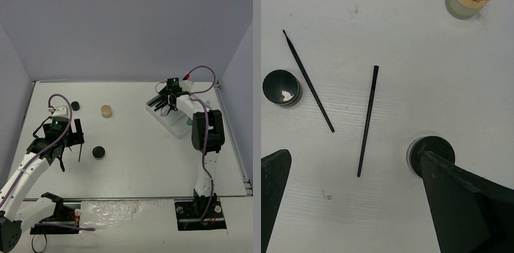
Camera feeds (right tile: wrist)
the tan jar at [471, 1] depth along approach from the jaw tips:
24.1 cm.
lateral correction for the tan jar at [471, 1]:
Right.
